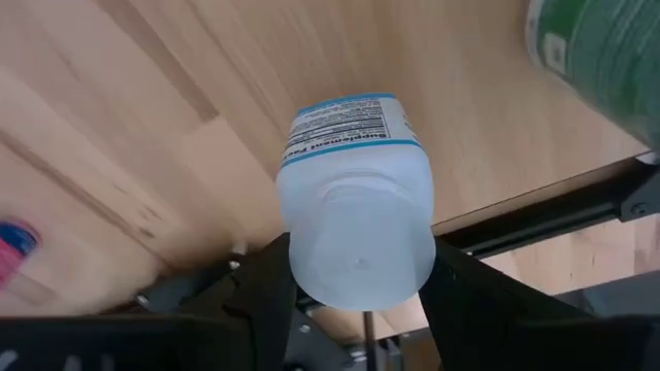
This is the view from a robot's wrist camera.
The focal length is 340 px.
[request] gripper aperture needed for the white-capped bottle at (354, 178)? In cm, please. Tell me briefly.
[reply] The span of the white-capped bottle at (354, 178) from edge to edge is 4.7 cm.
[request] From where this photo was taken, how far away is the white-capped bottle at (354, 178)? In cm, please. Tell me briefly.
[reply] The z-distance from the camera to the white-capped bottle at (354, 178) is 9.2 cm.
